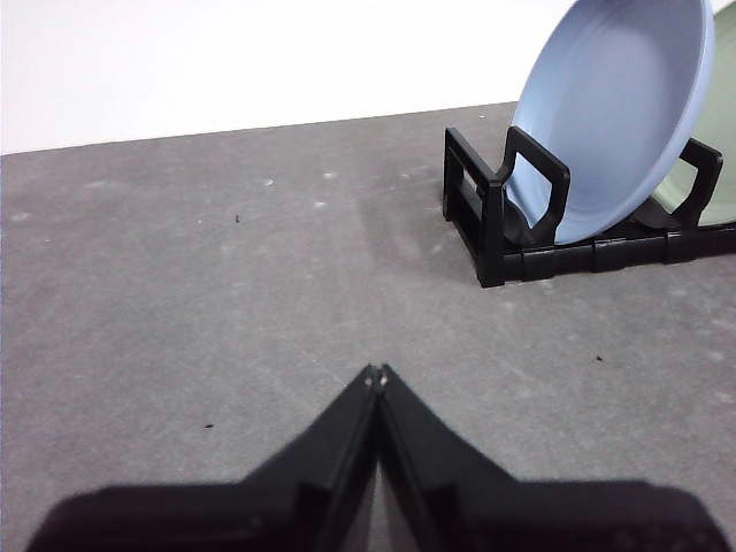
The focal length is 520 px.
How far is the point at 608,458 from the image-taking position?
0.794 ft

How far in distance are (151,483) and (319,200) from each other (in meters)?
0.311

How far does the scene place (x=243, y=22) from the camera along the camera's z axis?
0.641 meters

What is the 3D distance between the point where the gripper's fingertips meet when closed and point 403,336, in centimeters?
19.2

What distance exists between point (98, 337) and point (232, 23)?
0.461m

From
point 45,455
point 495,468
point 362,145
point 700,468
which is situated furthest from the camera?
point 362,145

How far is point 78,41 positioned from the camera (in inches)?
24.27

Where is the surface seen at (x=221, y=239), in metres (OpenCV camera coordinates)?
(-0.131, -0.031, 0.440)

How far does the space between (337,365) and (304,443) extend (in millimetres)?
216

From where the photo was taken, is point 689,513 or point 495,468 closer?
point 689,513

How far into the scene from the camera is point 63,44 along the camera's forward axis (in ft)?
2.016

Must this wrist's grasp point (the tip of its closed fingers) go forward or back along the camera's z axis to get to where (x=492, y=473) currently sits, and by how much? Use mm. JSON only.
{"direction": "back", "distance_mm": 53}

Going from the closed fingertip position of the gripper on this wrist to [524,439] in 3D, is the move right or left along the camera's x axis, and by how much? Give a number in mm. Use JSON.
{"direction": "right", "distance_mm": 71}

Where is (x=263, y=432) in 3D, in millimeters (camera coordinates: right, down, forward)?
(-58, 79, 266)

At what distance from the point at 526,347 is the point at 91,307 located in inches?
11.54

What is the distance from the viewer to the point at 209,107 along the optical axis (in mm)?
681

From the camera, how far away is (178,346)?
325 millimetres

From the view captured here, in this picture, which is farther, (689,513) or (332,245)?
(332,245)

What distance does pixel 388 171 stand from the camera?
0.553 metres

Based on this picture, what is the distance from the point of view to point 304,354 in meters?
0.314

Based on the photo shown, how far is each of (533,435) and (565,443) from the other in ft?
0.049

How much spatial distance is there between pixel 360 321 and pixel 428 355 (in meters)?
0.054

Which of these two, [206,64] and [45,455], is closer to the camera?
[45,455]

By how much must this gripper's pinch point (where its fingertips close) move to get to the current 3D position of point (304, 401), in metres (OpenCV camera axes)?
(-0.039, 0.041, 0.149)

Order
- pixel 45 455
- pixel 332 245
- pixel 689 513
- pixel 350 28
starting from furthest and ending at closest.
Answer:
pixel 350 28 → pixel 332 245 → pixel 45 455 → pixel 689 513

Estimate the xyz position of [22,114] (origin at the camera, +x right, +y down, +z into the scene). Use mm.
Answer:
(-434, -199, 640)

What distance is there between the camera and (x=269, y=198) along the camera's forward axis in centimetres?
50.8
